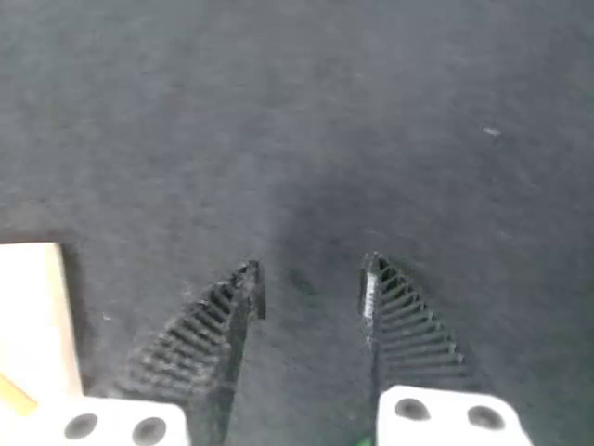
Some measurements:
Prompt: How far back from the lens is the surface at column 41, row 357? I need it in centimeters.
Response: ~14.1 centimeters.

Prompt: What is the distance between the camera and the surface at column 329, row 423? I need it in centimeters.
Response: ~14.0 centimeters.

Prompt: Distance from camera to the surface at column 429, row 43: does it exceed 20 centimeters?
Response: Nope.

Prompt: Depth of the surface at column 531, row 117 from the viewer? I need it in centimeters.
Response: ~12.5 centimeters.

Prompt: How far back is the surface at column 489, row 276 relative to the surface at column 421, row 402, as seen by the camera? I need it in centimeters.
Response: ~5.5 centimeters.

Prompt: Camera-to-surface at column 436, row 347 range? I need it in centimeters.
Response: ~9.1 centimeters.

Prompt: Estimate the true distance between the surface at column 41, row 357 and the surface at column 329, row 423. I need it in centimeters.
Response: ~9.9 centimeters.

